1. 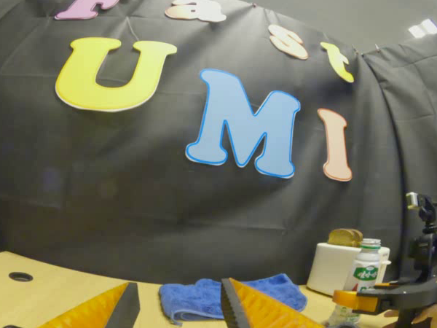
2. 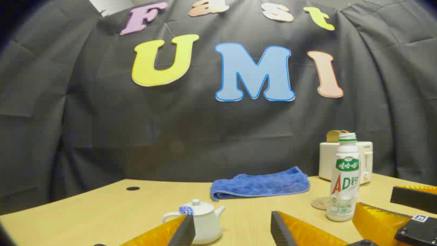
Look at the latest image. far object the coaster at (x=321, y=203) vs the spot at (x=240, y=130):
the spot at (x=240, y=130)
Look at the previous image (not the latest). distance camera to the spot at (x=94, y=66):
56.1 centimetres
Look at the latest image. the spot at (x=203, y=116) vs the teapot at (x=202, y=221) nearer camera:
the teapot at (x=202, y=221)
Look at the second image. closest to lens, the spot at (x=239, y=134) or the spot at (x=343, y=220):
the spot at (x=343, y=220)
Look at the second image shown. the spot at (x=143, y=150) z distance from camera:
72.8 centimetres
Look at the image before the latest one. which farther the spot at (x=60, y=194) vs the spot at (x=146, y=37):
the spot at (x=146, y=37)
